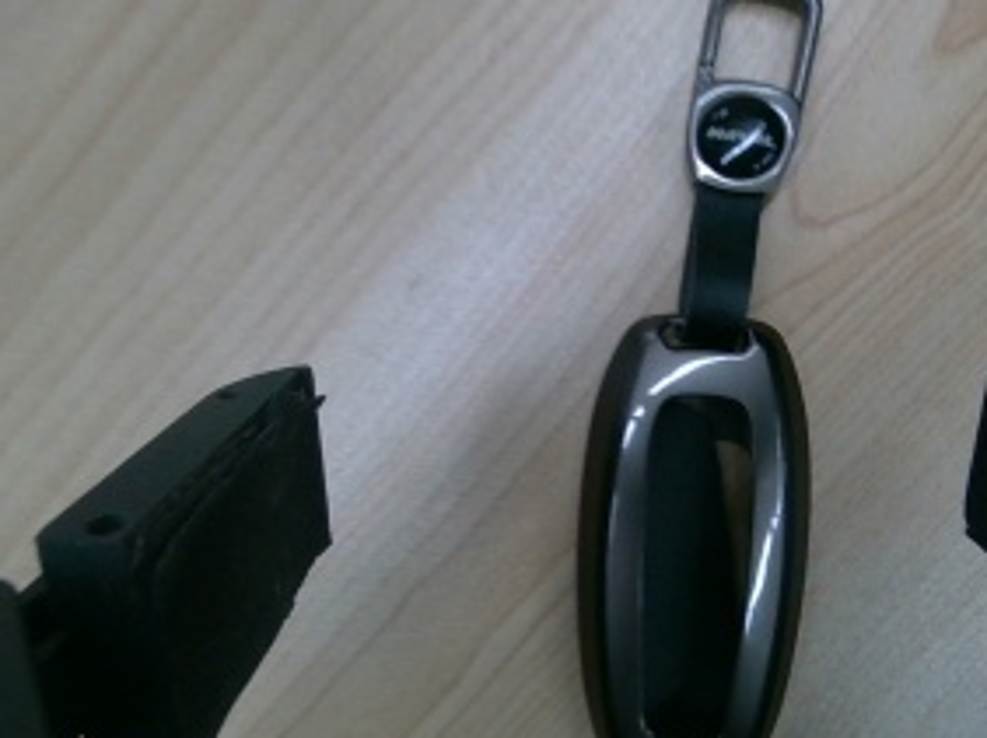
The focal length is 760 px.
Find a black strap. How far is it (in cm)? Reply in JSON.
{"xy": [722, 222], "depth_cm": 14.3}
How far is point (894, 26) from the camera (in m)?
0.146
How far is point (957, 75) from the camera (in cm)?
14.5
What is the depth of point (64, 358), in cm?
15.9
